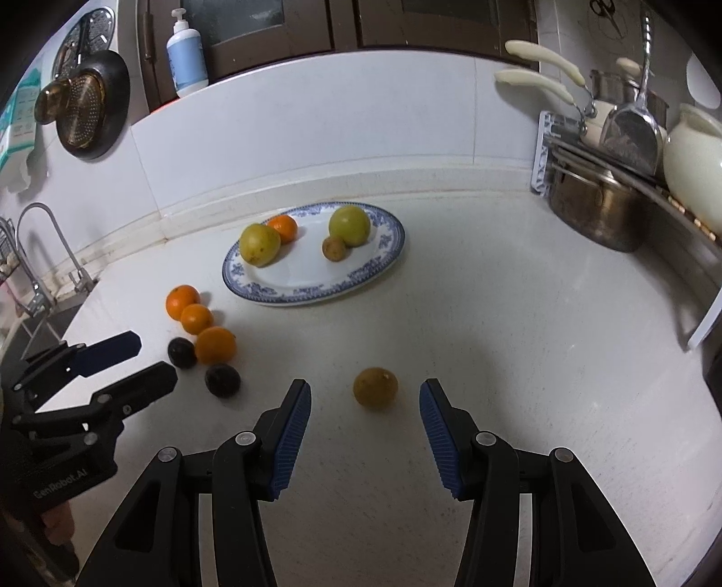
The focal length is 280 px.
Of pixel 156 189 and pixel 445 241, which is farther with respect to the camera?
pixel 156 189

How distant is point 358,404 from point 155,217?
0.514 meters

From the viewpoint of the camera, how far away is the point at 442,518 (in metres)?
0.119

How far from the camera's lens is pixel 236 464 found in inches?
2.43

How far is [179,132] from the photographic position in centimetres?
30.5

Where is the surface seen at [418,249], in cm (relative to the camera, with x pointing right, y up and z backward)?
(5.9, 6.9, -30.5)

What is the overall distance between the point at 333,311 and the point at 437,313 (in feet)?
0.296

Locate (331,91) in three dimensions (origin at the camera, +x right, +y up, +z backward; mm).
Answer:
(-51, 319, -311)

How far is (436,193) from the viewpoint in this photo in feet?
1.378

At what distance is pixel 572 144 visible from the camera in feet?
0.893

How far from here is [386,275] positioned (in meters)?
0.274

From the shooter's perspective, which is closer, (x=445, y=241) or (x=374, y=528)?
(x=374, y=528)

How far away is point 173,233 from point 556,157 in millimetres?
672

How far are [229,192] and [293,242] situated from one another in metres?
0.194

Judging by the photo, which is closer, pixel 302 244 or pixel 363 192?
pixel 302 244

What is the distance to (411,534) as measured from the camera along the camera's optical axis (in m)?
0.114

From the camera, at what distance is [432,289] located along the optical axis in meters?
0.254

